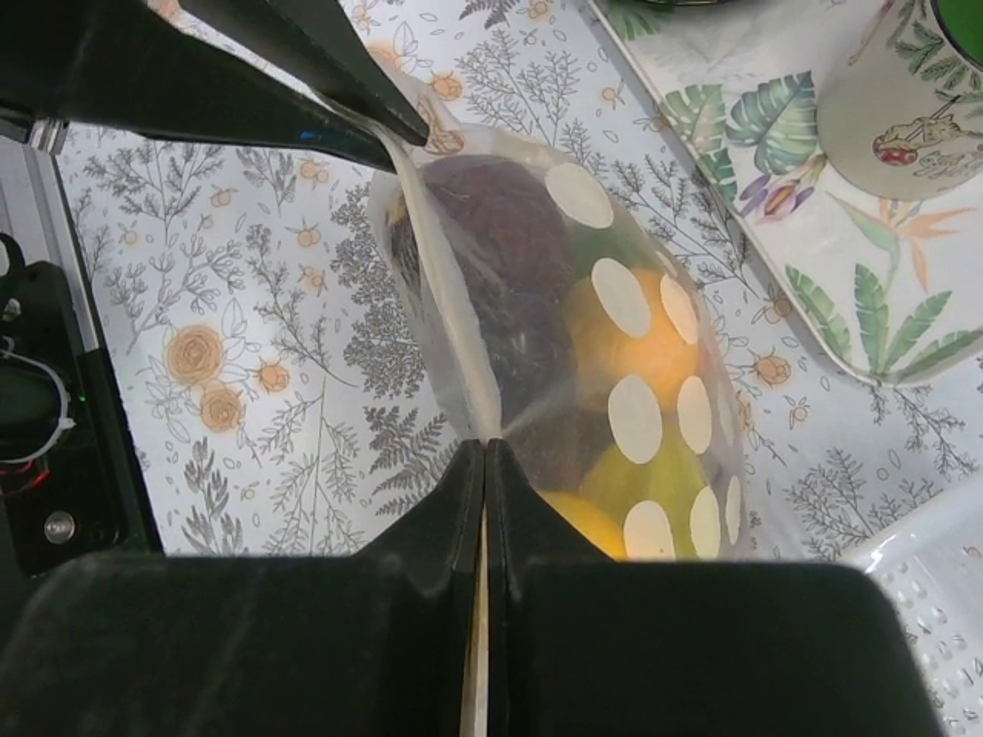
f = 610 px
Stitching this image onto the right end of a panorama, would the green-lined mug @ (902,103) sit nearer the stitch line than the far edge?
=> no
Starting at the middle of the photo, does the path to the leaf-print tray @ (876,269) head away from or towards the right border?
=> towards
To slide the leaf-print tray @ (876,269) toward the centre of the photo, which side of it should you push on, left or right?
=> right
